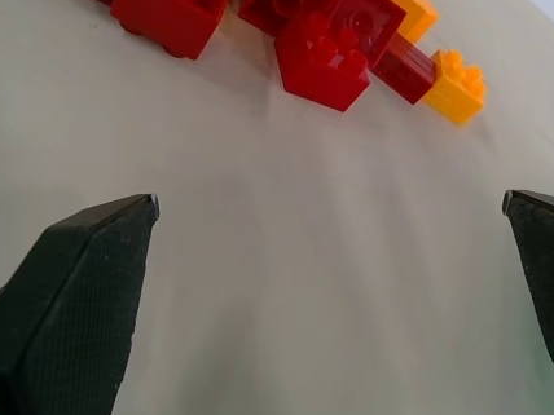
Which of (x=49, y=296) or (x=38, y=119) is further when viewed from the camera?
(x=38, y=119)

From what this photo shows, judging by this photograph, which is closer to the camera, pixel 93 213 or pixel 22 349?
pixel 22 349

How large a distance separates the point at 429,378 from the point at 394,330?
0.019 meters

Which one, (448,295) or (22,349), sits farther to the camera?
(448,295)

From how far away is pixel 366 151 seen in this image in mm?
217

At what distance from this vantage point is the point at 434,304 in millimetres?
191

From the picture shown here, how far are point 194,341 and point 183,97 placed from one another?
8.2cm

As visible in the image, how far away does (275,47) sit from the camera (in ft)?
0.722

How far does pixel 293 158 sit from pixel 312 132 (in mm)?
20

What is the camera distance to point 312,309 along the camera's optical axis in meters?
0.158

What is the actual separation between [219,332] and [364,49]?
14.1 cm

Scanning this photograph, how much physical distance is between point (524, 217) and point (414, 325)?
0.095 metres

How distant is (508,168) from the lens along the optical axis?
0.943 feet

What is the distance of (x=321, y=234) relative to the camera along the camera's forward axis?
177 mm

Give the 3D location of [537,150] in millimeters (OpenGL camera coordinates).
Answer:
(175, 38, -329)

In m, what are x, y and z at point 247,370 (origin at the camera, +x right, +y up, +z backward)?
(-0.007, -0.043, -0.136)

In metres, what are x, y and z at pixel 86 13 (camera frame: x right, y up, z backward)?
(-0.062, 0.064, -0.168)

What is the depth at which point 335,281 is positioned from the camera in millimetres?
170

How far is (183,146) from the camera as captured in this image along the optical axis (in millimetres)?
161

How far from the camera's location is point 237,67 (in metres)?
0.196

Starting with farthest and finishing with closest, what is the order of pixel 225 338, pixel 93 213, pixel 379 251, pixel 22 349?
pixel 379 251 > pixel 225 338 > pixel 93 213 > pixel 22 349

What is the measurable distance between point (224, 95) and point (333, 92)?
0.160 ft

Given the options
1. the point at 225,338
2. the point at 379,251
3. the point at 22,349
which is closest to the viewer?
the point at 22,349
